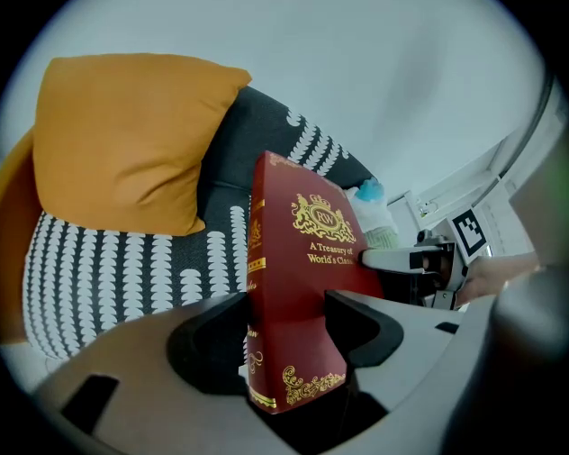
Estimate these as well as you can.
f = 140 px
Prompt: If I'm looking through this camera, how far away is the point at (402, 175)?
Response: 0.664 metres.

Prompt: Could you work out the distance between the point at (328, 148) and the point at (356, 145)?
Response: 0.161 metres.

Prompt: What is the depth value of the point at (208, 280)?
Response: 0.290 metres.

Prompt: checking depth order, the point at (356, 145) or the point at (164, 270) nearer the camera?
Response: The point at (164, 270).

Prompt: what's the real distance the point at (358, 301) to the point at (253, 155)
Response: 0.403 metres.

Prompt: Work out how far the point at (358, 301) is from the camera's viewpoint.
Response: 0.065 metres.

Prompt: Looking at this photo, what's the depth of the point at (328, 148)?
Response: 0.400 metres.

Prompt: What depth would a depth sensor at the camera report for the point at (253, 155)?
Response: 0.356 metres.

